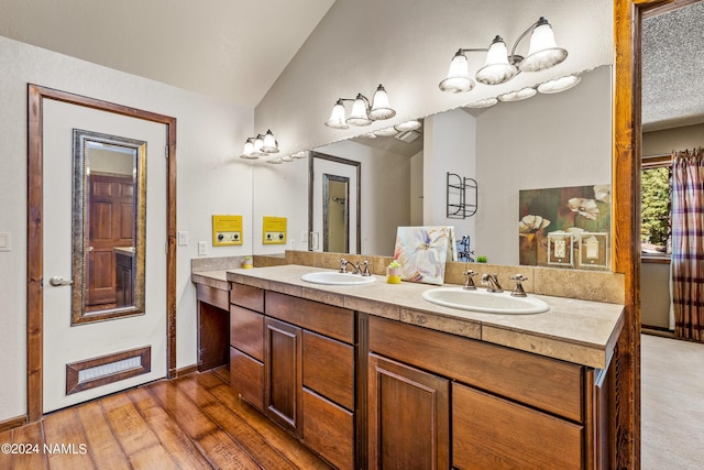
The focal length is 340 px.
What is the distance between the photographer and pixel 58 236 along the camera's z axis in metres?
2.19

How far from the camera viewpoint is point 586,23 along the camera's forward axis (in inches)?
55.9

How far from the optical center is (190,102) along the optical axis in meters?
2.80

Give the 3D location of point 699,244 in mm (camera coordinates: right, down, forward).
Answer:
(3536, 101, 3422)

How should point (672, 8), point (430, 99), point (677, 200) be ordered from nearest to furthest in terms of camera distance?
point (672, 8), point (430, 99), point (677, 200)

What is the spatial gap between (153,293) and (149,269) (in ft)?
0.64

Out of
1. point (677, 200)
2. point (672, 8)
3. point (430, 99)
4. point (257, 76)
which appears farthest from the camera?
point (677, 200)

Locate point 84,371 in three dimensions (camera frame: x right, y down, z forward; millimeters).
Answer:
(-1841, 938, 2309)

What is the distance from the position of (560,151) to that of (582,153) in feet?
0.31

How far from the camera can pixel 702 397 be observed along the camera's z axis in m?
2.31

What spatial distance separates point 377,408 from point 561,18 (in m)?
1.87

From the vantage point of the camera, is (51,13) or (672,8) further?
(51,13)

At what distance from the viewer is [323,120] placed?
8.69ft

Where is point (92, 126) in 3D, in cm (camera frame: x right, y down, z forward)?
(-178, -75, 231)

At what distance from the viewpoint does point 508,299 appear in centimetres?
146

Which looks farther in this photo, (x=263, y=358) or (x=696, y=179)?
(x=696, y=179)

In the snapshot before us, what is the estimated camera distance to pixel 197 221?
2.85 metres

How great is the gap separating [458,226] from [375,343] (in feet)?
2.72

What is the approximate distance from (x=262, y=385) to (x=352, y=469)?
0.77 metres

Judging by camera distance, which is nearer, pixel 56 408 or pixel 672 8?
pixel 672 8

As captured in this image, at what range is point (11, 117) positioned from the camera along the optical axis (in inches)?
79.2

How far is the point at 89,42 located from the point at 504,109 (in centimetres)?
262

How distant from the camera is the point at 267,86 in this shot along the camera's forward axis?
10.00 ft
